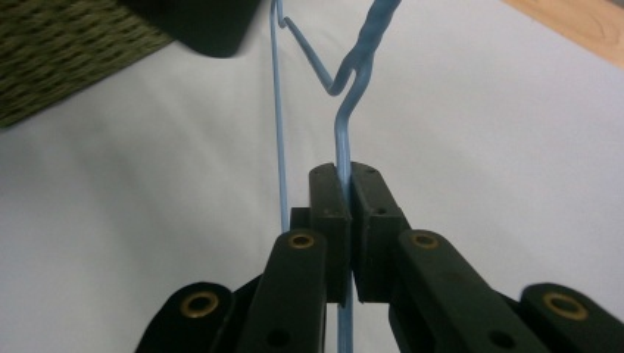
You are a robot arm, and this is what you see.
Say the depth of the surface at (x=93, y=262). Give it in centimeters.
22.2 centimeters
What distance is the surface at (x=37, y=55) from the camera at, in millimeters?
256 millimeters
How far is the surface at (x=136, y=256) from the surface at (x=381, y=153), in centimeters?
19.1 centimeters
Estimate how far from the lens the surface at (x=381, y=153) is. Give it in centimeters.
24.1 centimeters
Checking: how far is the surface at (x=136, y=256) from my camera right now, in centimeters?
22.2 centimeters
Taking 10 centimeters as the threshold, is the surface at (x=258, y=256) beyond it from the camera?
Yes
